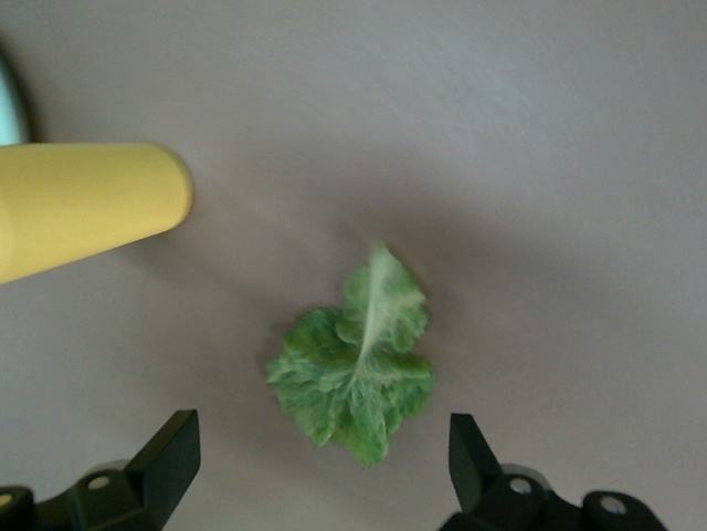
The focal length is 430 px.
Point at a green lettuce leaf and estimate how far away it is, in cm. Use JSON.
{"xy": [347, 378], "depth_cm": 30.3}
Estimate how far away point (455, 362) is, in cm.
30.6
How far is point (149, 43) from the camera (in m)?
0.282
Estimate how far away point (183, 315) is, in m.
0.336
